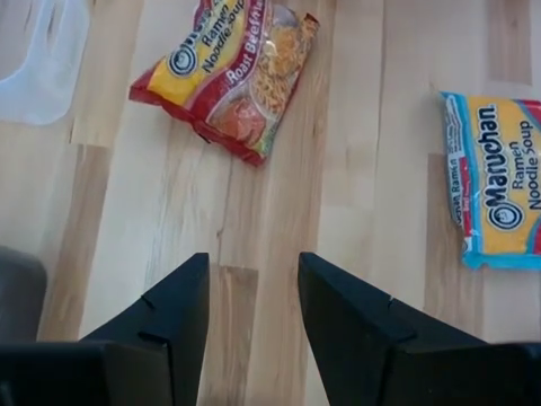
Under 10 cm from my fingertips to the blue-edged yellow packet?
no
